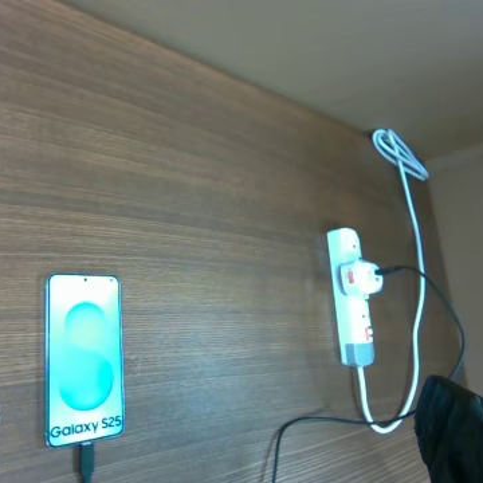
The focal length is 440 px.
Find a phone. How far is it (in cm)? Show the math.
Location: (85, 393)
Opposite edges: (80, 274), (86, 441)
Span in the image = √((86 - 80)² + (441 - 274)²) = 167 px
Actual span ≈ 14.3 cm
Depth = focal length · actual span / span in the image = 440 · 14.3 / 167 = 37.7 cm
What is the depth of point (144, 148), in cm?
48.5
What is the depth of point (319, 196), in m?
0.681
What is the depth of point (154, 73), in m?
0.520
